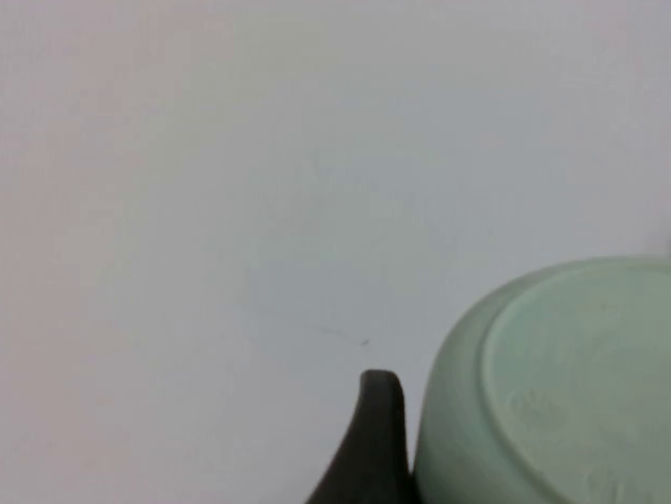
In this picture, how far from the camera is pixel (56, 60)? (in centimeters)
45.3 centimeters.
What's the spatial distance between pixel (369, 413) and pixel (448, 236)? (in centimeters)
44.5 centimeters.
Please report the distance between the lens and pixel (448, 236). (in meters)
0.531 meters.
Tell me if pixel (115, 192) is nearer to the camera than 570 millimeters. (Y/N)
Y.
